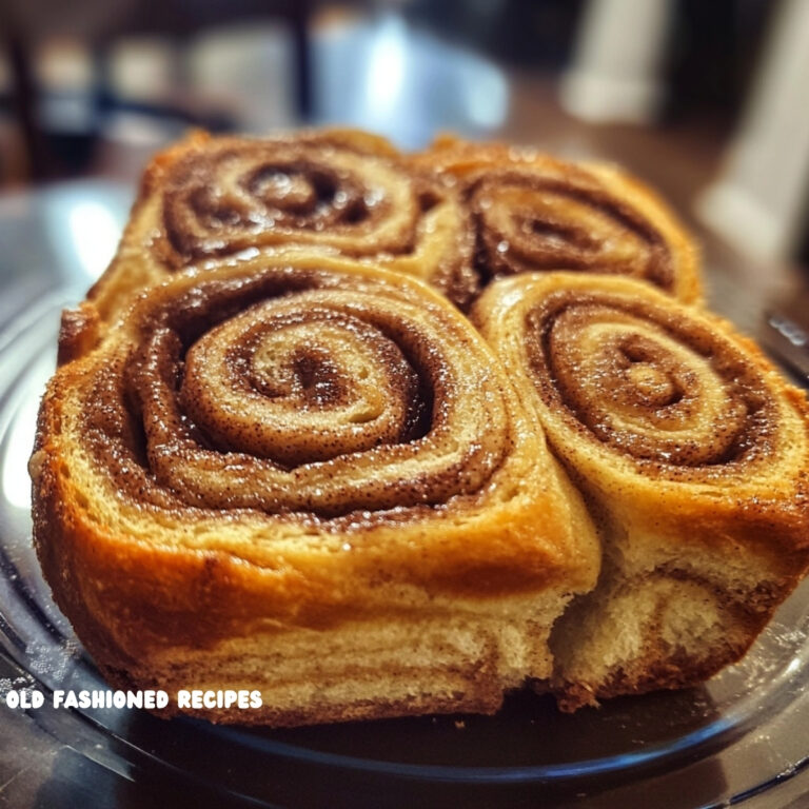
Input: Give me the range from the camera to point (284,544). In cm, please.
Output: Roughly 21.8cm.
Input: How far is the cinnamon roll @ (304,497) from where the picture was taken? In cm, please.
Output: About 22.5cm.
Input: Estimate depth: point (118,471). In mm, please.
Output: It's roughly 229mm from the lens.
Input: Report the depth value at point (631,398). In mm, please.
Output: Close to 247mm.
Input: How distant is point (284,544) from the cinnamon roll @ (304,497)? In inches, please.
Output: Around 0.4in, point to point.
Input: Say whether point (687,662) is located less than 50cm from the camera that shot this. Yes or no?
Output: Yes.
